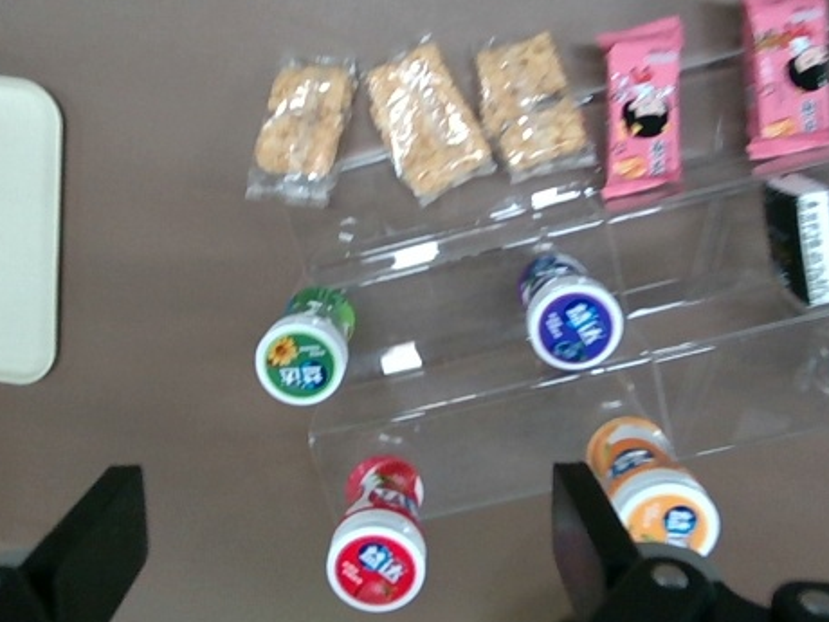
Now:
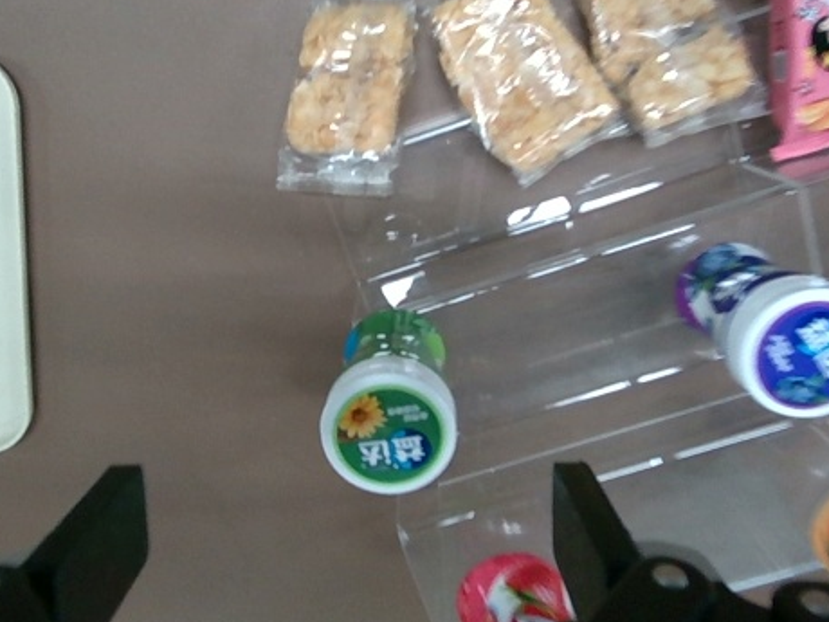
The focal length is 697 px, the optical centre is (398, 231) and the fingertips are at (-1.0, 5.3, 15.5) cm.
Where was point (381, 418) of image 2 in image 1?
[295, 353]
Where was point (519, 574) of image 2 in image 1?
[385, 467]
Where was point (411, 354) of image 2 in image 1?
[327, 316]
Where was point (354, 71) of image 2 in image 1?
[306, 115]
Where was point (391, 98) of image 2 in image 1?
[331, 136]
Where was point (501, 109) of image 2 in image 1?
[410, 149]
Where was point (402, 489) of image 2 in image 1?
[307, 402]
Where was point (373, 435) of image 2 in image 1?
[290, 364]
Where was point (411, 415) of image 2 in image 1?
[315, 352]
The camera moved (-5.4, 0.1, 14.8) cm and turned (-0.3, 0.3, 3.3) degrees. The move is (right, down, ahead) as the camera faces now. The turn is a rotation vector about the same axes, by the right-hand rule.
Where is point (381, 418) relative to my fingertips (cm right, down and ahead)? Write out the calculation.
Match in image 1: (295, 353)
Lens distortion: small
Corrected for the turn = (295, 353) rotated by (0.3, -0.3, -3.3) degrees = (298, 355)
Parallax in x = 298 - 381 = -83 px
Pixels from centre = 298 - 398 = -100 px
Depth = (focal length × move right - pixels from centre × move ahead) / parallax = (697 × (-5.4) - (-100) × 14.8) / (-83) = (-3763.8 - (-1480)) / (-83) = -2283.8 / (-83) = 27.5 cm
Right of the camera = (x - centre x) × depth / focal length = (381 - 398) × 27.5 / 697 = -0.7 cm
Down from the camera = (y - centre y) × depth / focal length = (418 - 231) × 27.5 / 697 = 7.4 cm
From the fingertips = (right, down, depth) - fingertips = (-0.7, 7.4, 27.5) - (-1.0, 5.3, 15.5) = (0.3, 2.1, 12.0) cm
Would the fingertips close on that exact spot? no
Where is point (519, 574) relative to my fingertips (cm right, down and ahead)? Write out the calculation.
Match in image 1: (385, 467)
Lens distortion: small
Corrected for the turn = (385, 467) rotated by (0.3, -0.3, -3.3) degrees = (395, 463)
Parallax in x = 395 - 519 = -124 px
Pixels from centre = 395 - 398 = -3 px
Depth = (focal length × move right - pixels from centre × move ahead) / parallax = (697 × (-5.4) - (-3) × 14.8) / (-124) = (-3763.8 - (-44.4)) / (-124) = -3719.4 / (-124) = 30.0 cm
Right of the camera ≈ 5.3 cm
Down from the camera ≈ 14.9 cm
From the fingertips = (right, down, depth) - fingertips = (5.3, 14.9, 30.0) - (-1.0, 5.3, 15.5) = (6.3, 9.6, 14.5) cm
Would the fingertips close on that exact spot? no
